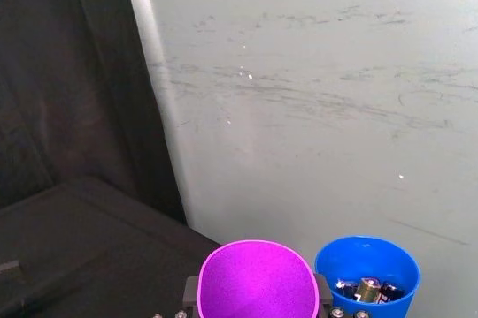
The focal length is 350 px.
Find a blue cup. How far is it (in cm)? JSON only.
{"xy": [351, 258], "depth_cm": 25.1}
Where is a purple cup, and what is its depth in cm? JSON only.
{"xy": [258, 289], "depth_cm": 16.9}
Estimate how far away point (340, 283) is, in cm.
24.8
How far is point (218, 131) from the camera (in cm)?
86.3
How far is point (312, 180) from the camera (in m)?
0.703
